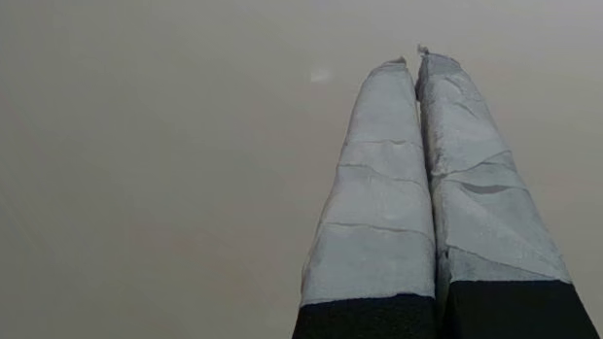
From the viewpoint of this shot, is the surface at (230, 130) under 50 cm away? (yes/no)
yes
Checking: how far is the surface at (165, 271) from my camera right now?
approximately 27.2 cm
What's the as-the-crow-flies distance from the surface at (189, 181) to the surface at (601, 36)?
approximately 23.9 cm
How far off is the surface at (331, 40) from whoever took this picture?
approximately 35.0 cm
Can you estimate how far the surface at (331, 40) is from the surface at (276, 100)?
approximately 5.3 cm
dist the surface at (165, 271) to the surface at (230, 130)?
approximately 7.7 cm
